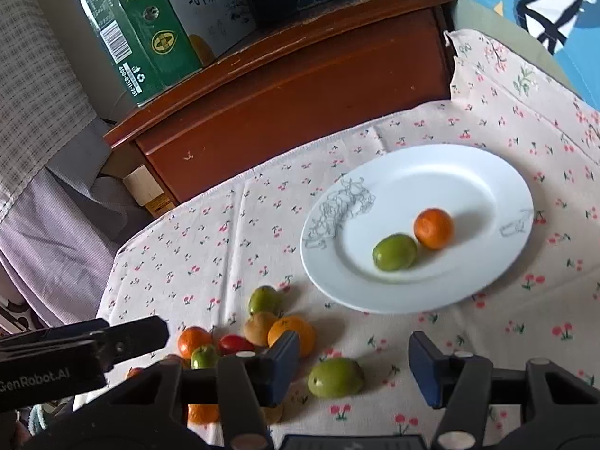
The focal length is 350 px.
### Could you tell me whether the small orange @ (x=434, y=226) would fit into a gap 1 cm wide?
nope

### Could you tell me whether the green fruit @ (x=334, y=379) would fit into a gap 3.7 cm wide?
yep

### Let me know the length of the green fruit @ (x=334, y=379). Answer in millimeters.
Best guess, 36 mm.

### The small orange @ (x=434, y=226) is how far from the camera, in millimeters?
257 mm from the camera.

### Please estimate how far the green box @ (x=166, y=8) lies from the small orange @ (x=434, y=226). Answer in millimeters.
Approximately 378 mm.

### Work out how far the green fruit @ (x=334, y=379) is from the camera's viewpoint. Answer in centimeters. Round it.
Somewhere near 21 cm.

